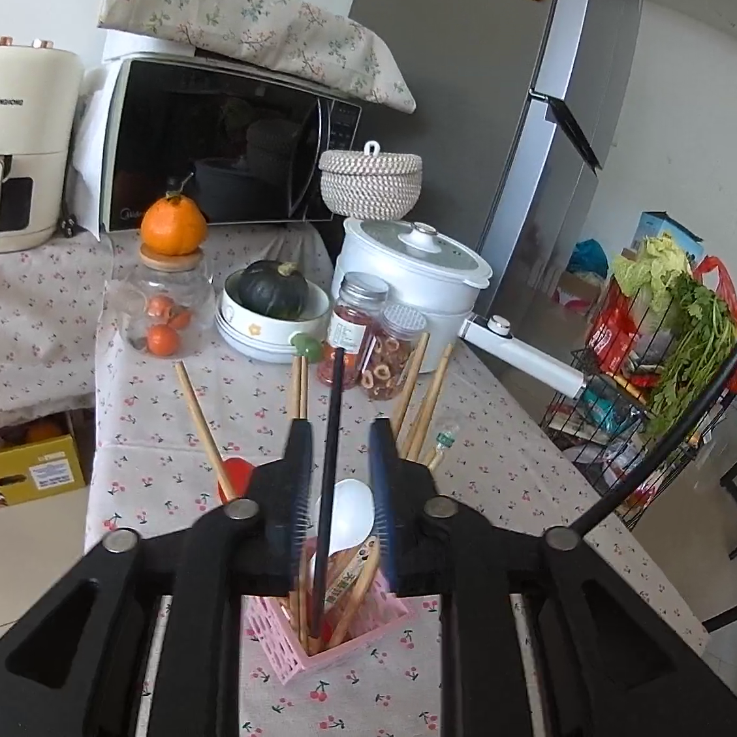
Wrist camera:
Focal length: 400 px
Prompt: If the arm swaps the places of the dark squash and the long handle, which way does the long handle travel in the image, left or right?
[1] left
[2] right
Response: 1

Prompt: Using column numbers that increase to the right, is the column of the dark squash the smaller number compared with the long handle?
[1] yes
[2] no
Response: 1

